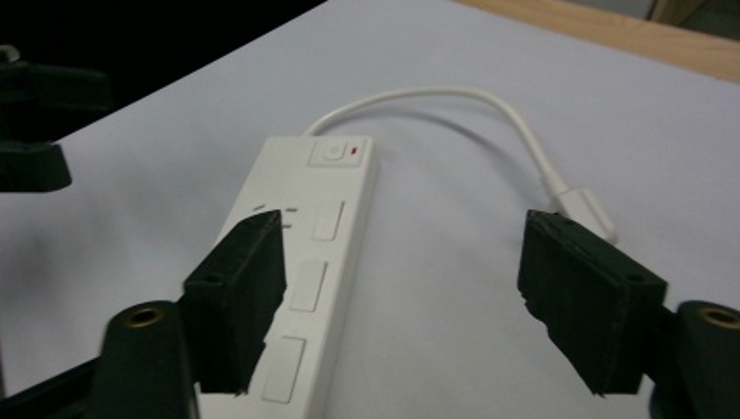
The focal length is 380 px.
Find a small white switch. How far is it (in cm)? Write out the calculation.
Pixel: (309, 276)
Edge pixels: (300, 309), (313, 260)
Size in pixels = sqrt((313 - 300)^2 + (309 - 260)^2) = 51 px
Physical size: about 2.8 cm
Distance from the camera = focal length * physical size / size in pixels = 380 * 2.8 / 51 = 20.9 cm
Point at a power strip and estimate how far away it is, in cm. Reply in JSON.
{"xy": [311, 175], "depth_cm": 25.7}
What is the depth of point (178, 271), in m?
0.256
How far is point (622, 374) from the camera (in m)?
0.070
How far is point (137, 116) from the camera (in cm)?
38.7
